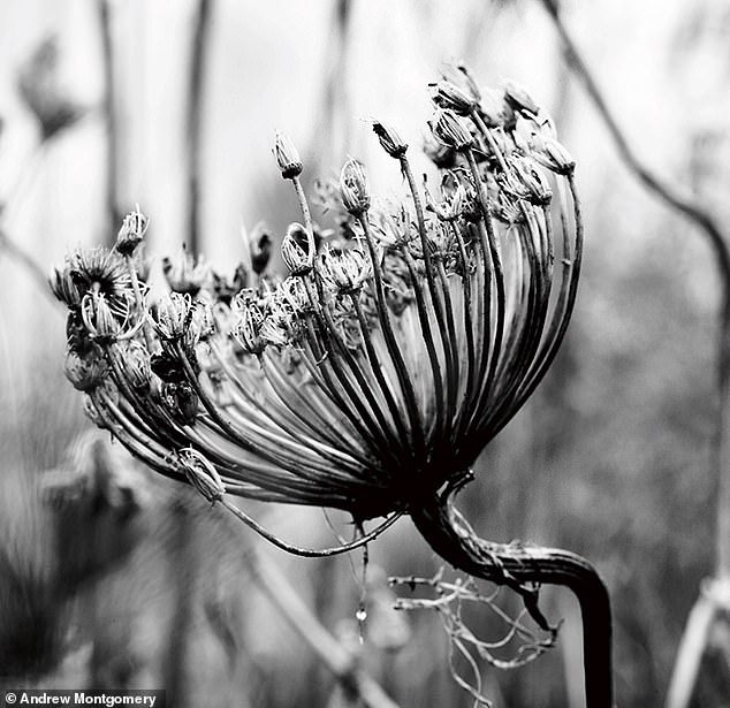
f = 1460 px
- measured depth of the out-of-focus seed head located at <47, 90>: 0.68 m
